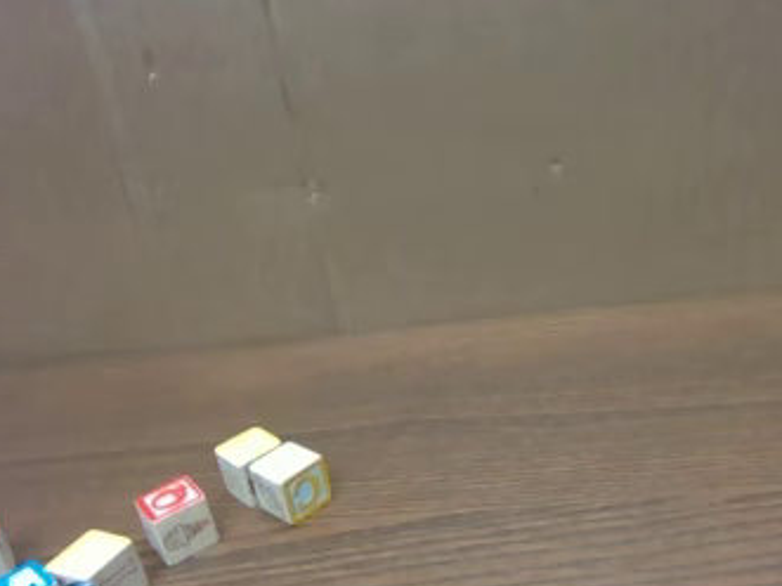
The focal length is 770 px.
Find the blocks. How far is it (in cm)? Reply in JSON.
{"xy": [171, 521], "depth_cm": 39.6}
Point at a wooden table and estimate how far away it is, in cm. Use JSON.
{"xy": [719, 466], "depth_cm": 41.6}
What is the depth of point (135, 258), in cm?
64.1
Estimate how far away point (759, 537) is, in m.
0.36
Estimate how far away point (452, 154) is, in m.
0.58
